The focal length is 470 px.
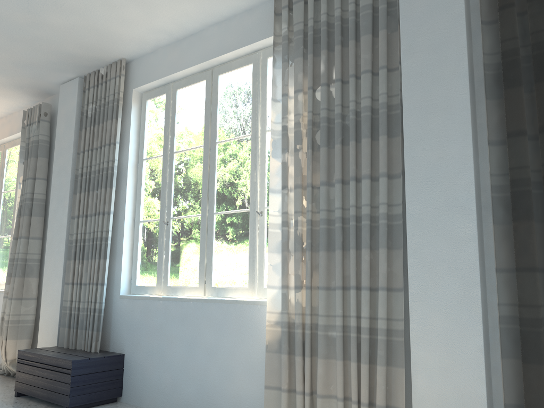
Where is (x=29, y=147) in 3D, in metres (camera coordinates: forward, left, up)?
(5.42, 2.79, 0.71)

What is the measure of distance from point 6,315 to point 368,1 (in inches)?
183

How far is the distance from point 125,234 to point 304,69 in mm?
2304

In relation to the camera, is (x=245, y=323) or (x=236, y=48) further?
(x=236, y=48)

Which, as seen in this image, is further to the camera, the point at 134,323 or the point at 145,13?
the point at 134,323

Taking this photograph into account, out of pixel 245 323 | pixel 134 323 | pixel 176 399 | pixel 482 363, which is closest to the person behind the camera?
pixel 482 363

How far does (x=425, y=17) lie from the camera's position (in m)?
2.75

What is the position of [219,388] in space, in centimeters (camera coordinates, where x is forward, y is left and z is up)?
(347, 39, -131)

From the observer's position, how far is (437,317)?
2.48 metres

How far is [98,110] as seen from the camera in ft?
15.8

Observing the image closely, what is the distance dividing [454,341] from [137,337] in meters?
2.74

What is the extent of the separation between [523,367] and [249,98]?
2.68 meters

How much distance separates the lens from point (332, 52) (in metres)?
3.22

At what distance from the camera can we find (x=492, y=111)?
2.54 metres

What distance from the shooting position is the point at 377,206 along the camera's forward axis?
9.37ft

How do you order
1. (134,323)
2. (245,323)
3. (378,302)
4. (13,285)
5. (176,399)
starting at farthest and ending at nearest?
(13,285)
(134,323)
(176,399)
(245,323)
(378,302)

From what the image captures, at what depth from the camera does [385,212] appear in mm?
2749

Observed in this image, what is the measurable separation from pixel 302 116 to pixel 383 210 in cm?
92

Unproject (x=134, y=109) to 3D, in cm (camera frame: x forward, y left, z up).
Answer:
(464, 136, 99)

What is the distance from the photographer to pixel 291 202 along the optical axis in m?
3.24

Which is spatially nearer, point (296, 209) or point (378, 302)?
point (378, 302)

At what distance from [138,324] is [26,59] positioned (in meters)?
2.89

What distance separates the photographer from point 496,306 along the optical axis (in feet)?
7.96
